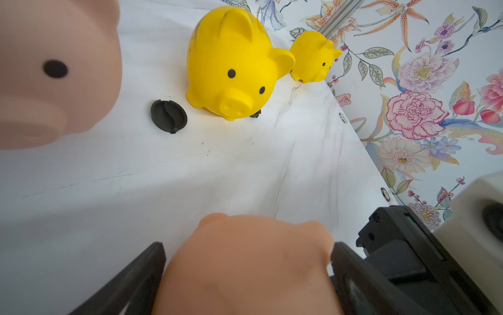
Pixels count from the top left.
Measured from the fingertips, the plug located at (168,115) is 15 cm away.
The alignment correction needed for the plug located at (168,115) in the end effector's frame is 8 cm to the left and 4 cm up.
